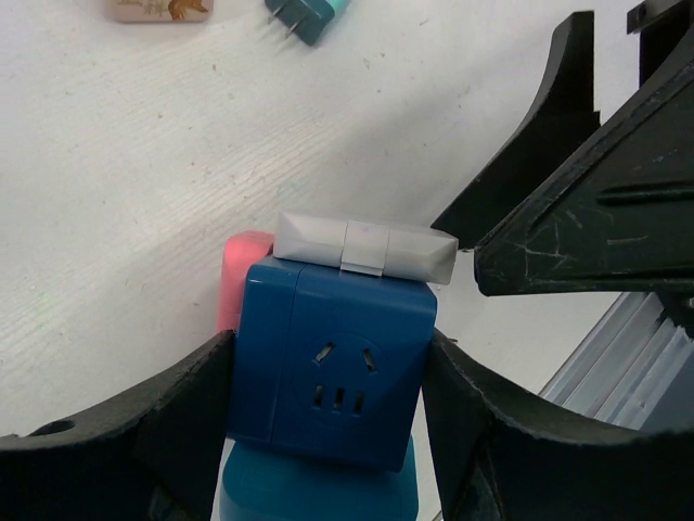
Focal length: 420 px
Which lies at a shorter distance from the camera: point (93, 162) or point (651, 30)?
point (651, 30)
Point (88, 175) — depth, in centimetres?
22
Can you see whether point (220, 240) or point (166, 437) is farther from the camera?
point (220, 240)
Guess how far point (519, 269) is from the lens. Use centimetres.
11
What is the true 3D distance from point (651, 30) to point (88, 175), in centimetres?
26
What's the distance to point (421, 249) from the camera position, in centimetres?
14
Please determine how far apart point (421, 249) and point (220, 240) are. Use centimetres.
14
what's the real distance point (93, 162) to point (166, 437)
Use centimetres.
19
